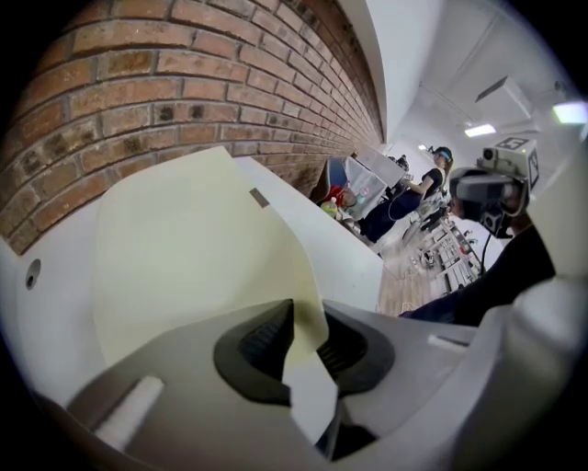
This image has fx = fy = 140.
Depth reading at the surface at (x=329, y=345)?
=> Approximately 8 centimeters
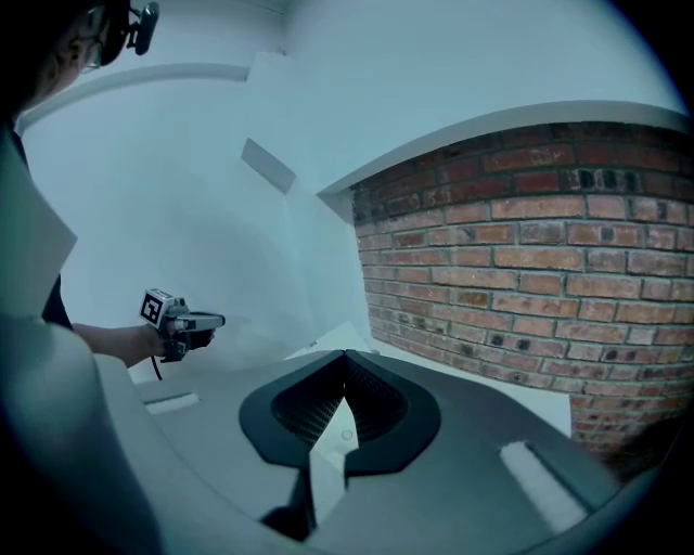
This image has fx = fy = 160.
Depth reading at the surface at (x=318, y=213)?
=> Approximately 57 centimeters
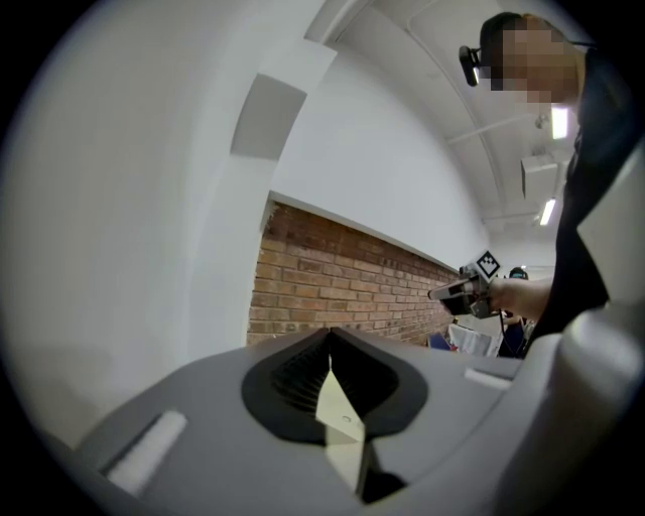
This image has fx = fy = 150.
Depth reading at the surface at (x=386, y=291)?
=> Approximately 93 centimeters
